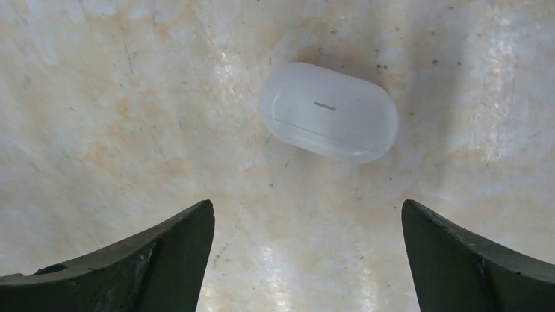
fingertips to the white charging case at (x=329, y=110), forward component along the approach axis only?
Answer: 3.3 cm
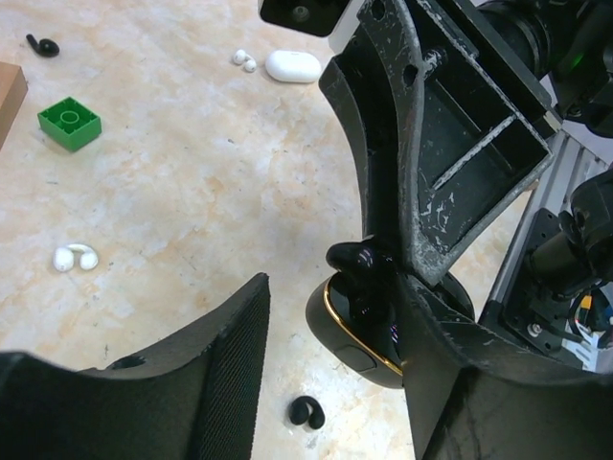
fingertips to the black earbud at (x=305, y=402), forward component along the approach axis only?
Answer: 1.7 cm
